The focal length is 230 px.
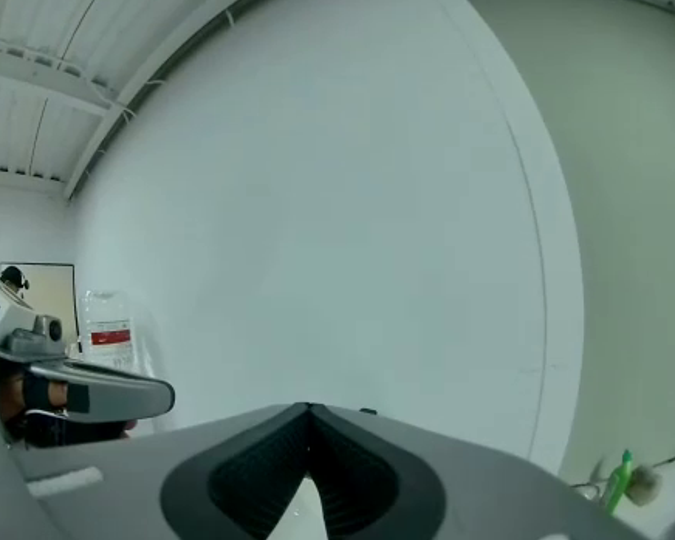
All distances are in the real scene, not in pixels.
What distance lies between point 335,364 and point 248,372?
0.321 m

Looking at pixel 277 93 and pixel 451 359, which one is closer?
pixel 451 359

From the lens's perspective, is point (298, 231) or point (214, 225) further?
point (214, 225)

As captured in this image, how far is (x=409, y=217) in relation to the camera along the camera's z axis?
0.540 meters

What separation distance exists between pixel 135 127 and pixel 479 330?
2.358 m

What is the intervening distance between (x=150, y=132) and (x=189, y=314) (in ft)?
4.183

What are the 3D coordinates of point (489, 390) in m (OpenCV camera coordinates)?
(0.345, 0.261, 0.435)

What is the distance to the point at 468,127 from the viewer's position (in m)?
0.494

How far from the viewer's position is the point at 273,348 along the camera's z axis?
0.659 meters

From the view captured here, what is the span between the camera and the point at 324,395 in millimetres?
585

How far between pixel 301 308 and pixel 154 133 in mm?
1499

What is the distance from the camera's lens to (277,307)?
0.664 m

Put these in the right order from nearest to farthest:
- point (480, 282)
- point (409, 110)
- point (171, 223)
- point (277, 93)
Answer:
point (480, 282) < point (409, 110) < point (277, 93) < point (171, 223)

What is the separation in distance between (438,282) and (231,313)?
643 millimetres

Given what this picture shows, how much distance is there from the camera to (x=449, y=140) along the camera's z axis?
0.511 m

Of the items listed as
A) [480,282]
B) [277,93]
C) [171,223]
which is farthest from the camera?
[171,223]

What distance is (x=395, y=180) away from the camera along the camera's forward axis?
1.830 feet

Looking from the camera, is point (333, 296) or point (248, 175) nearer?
point (333, 296)

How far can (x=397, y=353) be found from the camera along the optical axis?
524 millimetres

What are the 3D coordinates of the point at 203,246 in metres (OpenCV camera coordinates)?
(-0.512, -0.097, 0.819)

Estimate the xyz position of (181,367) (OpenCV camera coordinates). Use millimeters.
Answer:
(-680, 419, 843)

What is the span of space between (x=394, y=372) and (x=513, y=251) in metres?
0.382

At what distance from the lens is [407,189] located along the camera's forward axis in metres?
0.544
